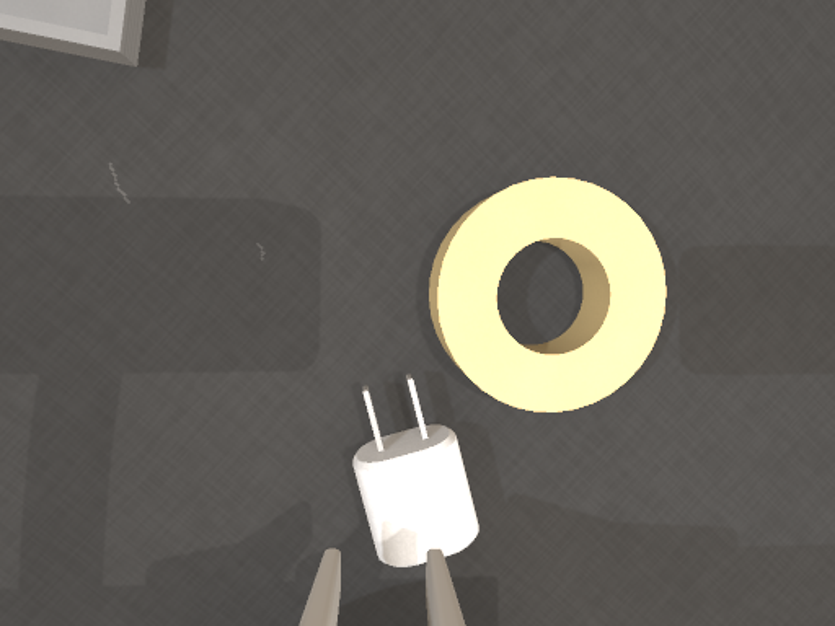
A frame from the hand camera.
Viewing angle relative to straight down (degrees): 8
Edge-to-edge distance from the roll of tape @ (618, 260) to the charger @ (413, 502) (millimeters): 12
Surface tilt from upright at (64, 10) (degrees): 90
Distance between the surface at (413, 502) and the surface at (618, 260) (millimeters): 86
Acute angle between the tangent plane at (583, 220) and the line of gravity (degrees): 90
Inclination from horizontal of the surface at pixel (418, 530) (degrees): 0
